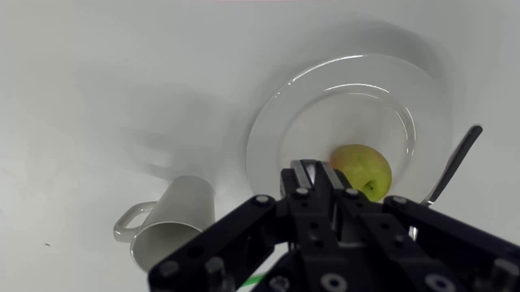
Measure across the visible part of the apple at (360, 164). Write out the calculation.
Real size ≈ 7.1 cm
Edge pixels: (341, 146), (388, 191)
Apparent size = √((388 - 341)² + (191 - 146)²) = 65 px
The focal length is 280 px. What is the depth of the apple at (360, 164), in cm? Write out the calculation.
Distance from the camera = focal length · real size / apparent size = 280 · 7.1 / 65 = 30.6 cm
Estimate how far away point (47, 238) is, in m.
0.41
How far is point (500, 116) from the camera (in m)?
0.36
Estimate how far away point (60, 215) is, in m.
0.39
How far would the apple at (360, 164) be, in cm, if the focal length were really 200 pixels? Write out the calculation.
Distance from the camera = focal length · real size / apparent size = 200 · 7.1 / 65 = 21.8 cm
